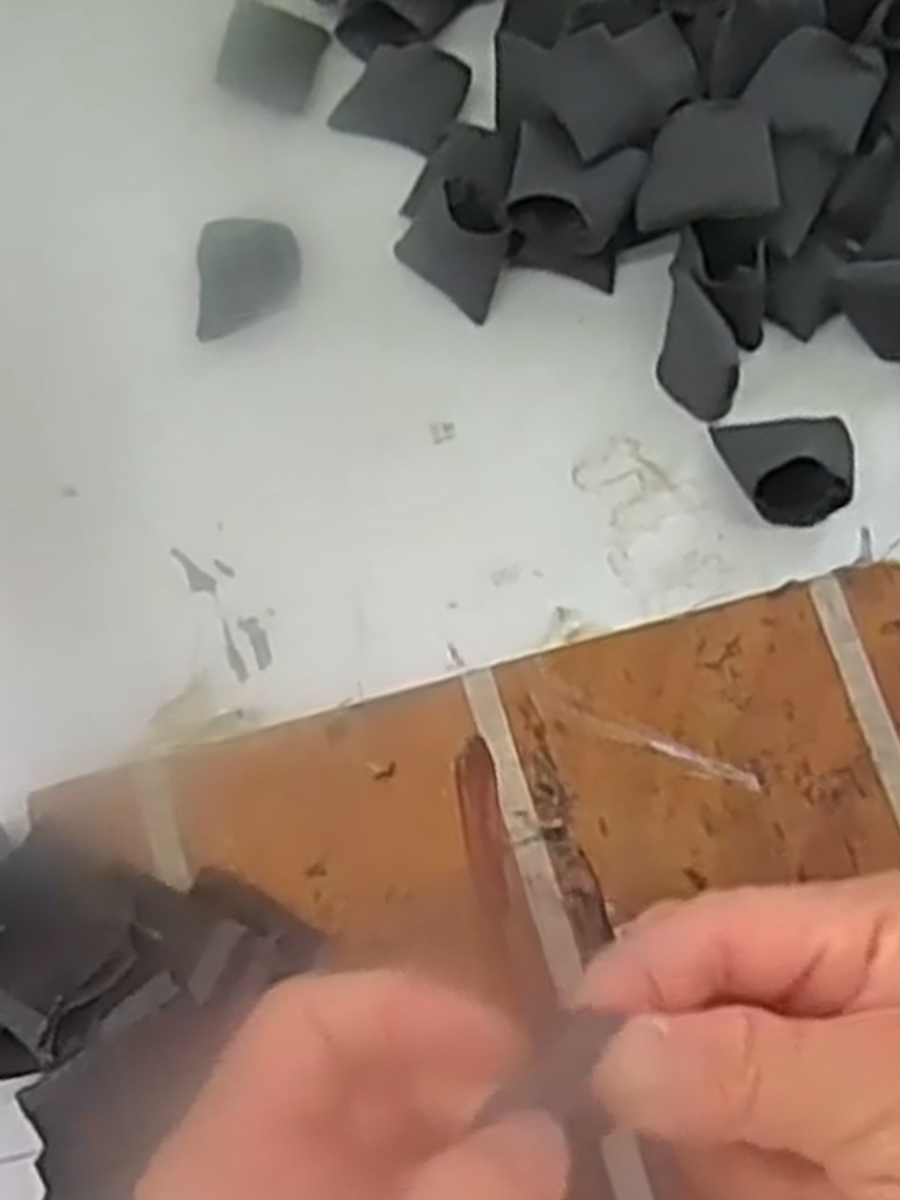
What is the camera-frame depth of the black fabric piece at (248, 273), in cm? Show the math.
Opposite edges: (227, 218), (227, 336)
Real size across the line of sight ~ 4.1 cm
Size in pixels = 336 - 218 = 118 px
Focal length ~ 1300 px
Distance from the camera = focal length * real size / size in pixels = 1300 * 4.1 / 118 = 45.2 cm
